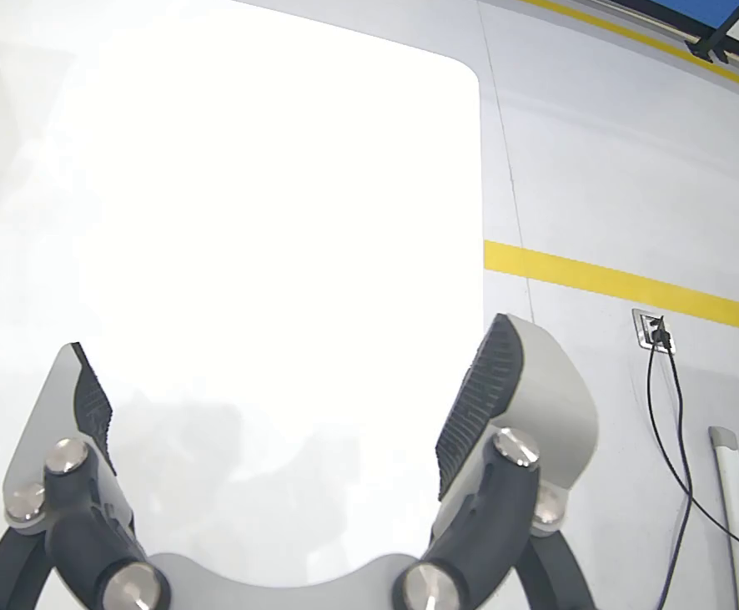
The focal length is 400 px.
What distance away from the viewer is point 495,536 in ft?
0.226

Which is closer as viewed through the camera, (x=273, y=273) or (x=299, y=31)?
(x=273, y=273)

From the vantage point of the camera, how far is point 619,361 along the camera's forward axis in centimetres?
116.9

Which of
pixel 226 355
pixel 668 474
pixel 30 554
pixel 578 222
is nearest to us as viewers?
pixel 30 554

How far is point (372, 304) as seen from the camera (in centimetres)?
27.5

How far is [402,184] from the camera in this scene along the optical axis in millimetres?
326

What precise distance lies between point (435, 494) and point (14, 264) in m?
0.285

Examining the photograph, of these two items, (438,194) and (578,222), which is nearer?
(438,194)

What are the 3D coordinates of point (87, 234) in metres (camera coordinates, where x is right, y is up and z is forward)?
(-0.182, 0.044, 0.235)

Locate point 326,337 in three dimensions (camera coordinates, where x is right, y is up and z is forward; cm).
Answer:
(-2.7, -2.3, 25.5)

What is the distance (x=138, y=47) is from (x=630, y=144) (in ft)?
5.959

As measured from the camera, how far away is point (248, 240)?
267mm

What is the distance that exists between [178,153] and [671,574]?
1257 millimetres

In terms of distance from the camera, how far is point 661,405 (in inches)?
45.16

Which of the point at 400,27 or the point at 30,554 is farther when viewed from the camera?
the point at 400,27

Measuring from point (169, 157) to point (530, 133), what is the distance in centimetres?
150.1

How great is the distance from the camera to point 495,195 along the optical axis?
1.314 m

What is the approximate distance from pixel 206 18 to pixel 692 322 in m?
1.510

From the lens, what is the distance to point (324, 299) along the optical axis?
265mm

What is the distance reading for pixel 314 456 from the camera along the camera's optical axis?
224 mm

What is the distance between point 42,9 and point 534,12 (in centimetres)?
220.5

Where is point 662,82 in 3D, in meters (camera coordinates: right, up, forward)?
(1.340, 1.010, 1.943)

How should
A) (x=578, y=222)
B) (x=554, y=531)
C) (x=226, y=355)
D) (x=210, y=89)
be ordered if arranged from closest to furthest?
1. (x=554, y=531)
2. (x=226, y=355)
3. (x=210, y=89)
4. (x=578, y=222)
